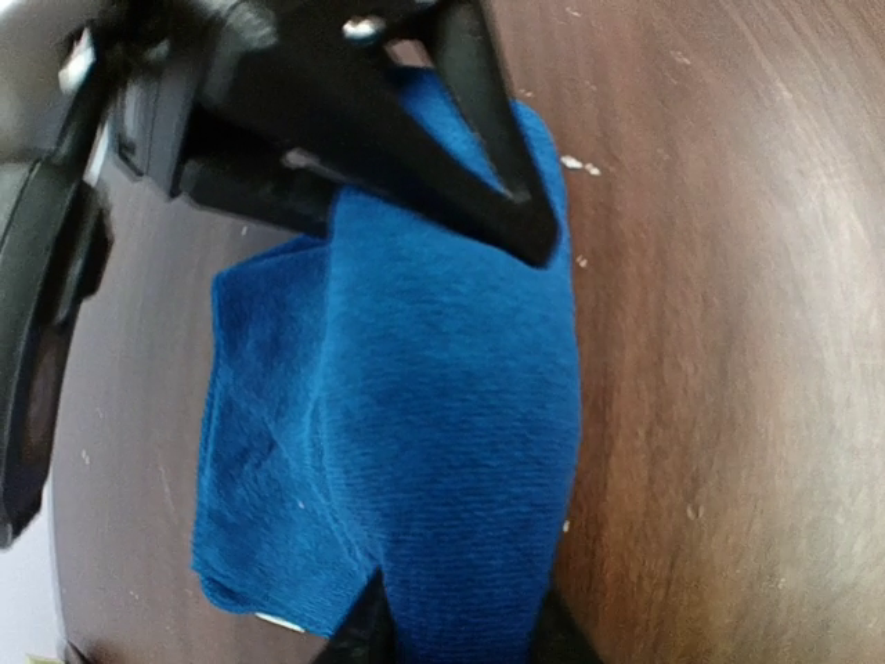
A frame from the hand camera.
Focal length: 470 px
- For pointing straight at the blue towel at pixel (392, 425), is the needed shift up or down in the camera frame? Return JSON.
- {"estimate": "up"}
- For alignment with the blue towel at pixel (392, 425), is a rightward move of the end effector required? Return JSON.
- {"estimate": false}
